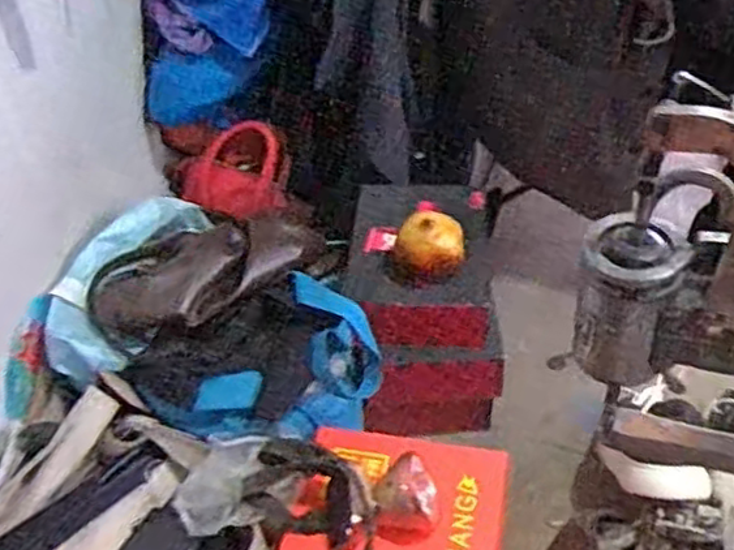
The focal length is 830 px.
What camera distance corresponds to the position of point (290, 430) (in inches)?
34.31

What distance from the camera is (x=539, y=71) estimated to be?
94.7 cm

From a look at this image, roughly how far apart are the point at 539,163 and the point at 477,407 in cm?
29.9

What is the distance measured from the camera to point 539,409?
3.343 ft

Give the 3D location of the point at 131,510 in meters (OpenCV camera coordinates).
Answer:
(-0.225, 0.225, 0.824)

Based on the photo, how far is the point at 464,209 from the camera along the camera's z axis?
0.994 meters

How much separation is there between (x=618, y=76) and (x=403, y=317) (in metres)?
0.355

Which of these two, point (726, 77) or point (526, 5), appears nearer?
point (726, 77)

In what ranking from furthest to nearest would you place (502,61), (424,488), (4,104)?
1. (502,61)
2. (4,104)
3. (424,488)

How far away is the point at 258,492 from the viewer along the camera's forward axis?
803 millimetres

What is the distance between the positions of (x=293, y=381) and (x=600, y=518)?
0.341m

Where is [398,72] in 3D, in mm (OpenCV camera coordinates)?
(39, -248, 1009)

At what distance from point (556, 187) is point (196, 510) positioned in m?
0.533

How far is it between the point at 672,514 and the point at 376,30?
62.1 centimetres

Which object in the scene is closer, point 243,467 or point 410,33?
point 243,467

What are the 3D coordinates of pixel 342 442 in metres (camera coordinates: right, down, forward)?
(-0.025, 0.177, 0.890)

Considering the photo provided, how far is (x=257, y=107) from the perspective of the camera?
3.543 ft

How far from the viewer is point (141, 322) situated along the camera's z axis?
86.6 centimetres

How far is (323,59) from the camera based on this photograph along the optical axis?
96.5cm

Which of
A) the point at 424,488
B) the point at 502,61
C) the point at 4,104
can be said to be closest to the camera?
the point at 424,488

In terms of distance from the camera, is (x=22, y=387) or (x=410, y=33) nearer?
(x=22, y=387)

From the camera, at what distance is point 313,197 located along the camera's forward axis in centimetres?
106.2

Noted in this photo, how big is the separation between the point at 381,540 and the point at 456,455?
4.99 inches
